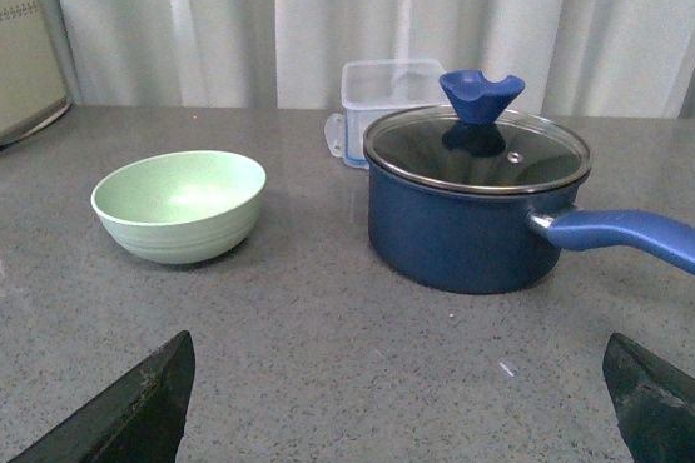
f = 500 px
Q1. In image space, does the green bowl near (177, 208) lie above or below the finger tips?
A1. above

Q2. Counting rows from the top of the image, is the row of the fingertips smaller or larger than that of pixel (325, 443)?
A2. smaller

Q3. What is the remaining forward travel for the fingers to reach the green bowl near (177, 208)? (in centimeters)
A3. roughly 32.7 cm

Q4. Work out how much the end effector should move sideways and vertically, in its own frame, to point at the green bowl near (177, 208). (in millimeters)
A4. left: 165 mm and down: 137 mm

